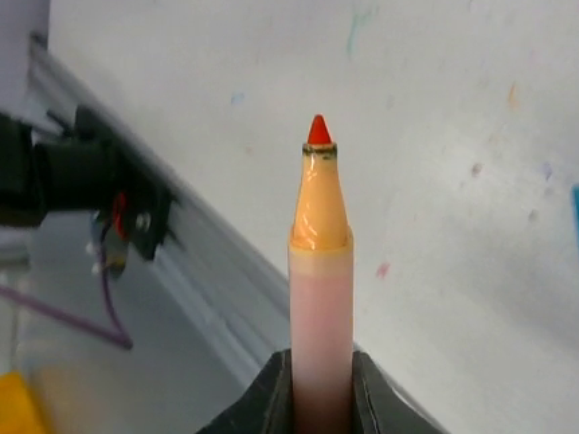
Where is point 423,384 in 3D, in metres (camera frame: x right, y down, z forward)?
(0.064, 0.081, 0.244)

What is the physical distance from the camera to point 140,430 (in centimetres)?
51.6

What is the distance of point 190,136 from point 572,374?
30.7 centimetres

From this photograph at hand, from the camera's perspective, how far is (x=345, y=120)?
277 millimetres

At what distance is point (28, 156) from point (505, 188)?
37.1 cm

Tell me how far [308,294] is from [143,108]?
39.0 cm

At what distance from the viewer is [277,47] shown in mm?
318

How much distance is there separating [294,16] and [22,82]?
1.752 feet

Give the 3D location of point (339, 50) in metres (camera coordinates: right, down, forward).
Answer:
(0.026, -0.085, 0.278)

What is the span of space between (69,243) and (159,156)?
26.3 cm

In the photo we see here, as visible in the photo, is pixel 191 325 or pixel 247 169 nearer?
pixel 247 169

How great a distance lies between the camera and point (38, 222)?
43.9 cm

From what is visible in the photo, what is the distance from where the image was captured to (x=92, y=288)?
59.1cm

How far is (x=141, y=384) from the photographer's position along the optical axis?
19.83 inches

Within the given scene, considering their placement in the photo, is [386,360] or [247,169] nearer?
[386,360]

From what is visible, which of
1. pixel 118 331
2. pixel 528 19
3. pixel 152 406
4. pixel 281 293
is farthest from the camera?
pixel 118 331

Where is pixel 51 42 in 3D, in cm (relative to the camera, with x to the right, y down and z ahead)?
(-27.5, -20.1, 64.7)

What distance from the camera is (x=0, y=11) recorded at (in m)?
0.658

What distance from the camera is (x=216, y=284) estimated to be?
382 mm

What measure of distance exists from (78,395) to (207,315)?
1.195 feet

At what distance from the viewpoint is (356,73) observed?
0.884 ft

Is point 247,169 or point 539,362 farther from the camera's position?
point 247,169

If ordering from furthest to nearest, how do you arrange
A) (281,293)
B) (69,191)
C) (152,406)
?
(152,406) → (69,191) → (281,293)
